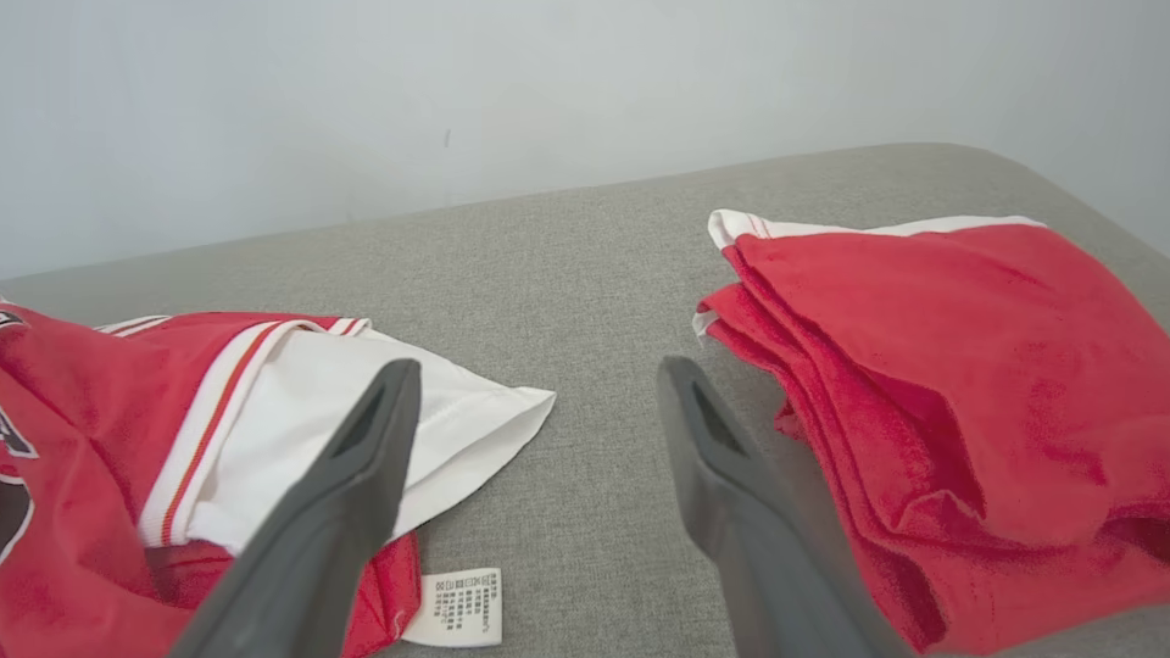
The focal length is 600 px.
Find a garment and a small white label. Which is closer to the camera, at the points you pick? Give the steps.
Garment: pixel (1054, 485), depth ≈ 15.0 cm
Small white label: pixel (453, 622), depth ≈ 18.5 cm
Depths: 15.0 < 18.5
Closer: garment
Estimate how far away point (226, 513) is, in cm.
18.6
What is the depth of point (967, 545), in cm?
14.7
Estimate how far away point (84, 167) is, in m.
0.551
